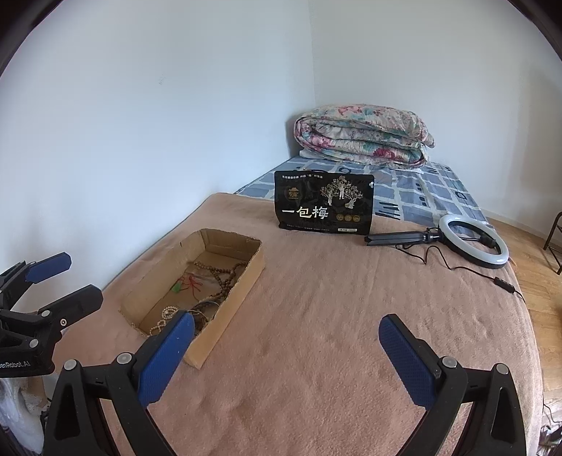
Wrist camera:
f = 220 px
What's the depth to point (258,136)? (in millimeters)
951 millimeters
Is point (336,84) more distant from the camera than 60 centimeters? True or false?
true
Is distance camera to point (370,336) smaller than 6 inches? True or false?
false
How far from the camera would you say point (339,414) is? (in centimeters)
19.9 centimeters
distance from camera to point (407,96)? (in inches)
45.6 inches
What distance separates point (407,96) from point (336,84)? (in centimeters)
51.2 centimeters
